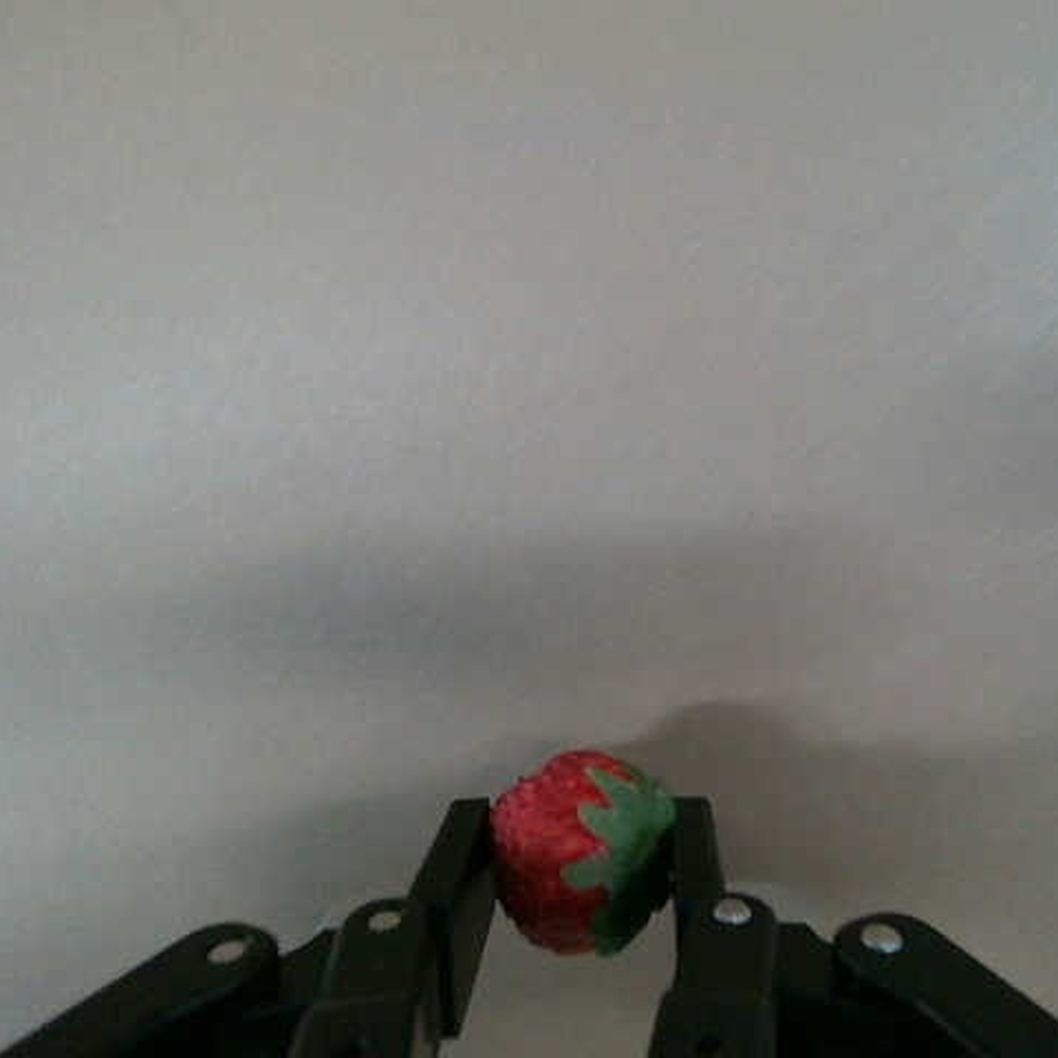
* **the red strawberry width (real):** 0.028 m
